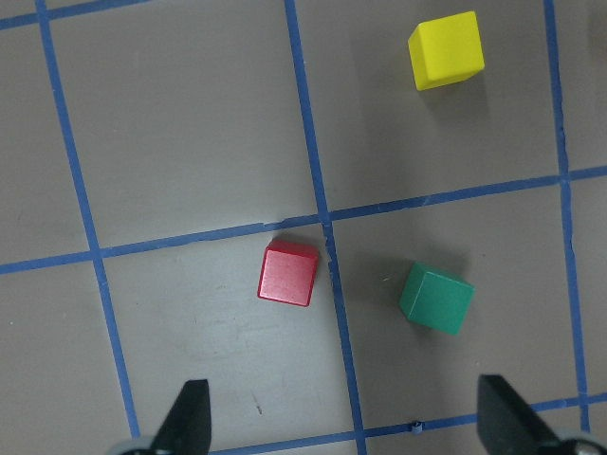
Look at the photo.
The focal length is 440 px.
How far from the yellow cube at column 446, row 49 is the green cube at column 434, row 300 in centimeters? Just the number.
Answer:
22.2
I'd like the distance from the camera to the red block at column 289, row 263. (Unit: centimeters) Just the number.
Answer:
39.7
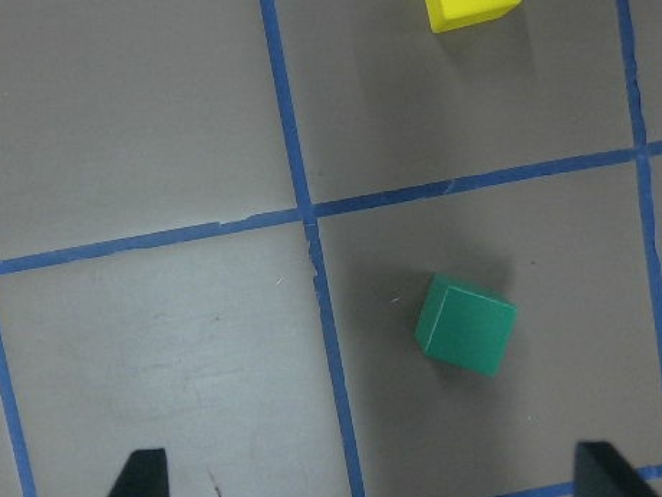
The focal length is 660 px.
I'd like the distance from the camera to the green cube at column 464, row 319. (Unit: centimeters) Just the number.
Answer:
43.2
